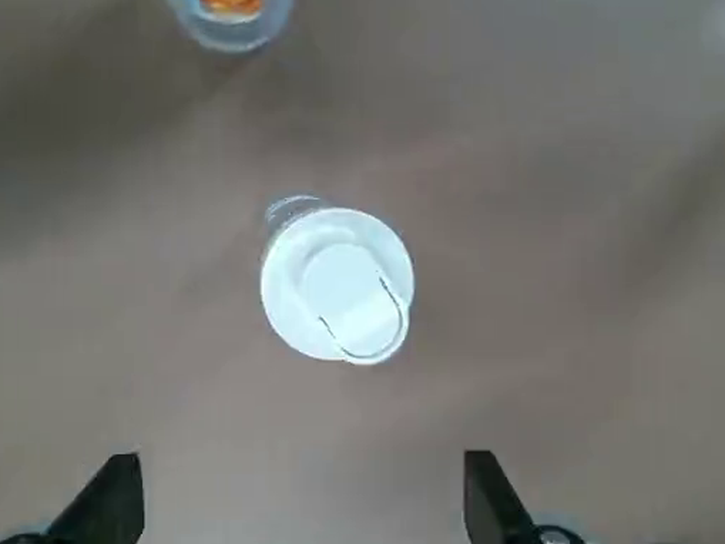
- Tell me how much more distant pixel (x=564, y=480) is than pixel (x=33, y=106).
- 0.135 metres
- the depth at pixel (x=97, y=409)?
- 0.423 metres
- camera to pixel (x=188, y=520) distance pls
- 0.451 metres
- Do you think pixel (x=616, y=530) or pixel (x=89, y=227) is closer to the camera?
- pixel (x=89, y=227)
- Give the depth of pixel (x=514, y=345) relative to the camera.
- 0.484 metres
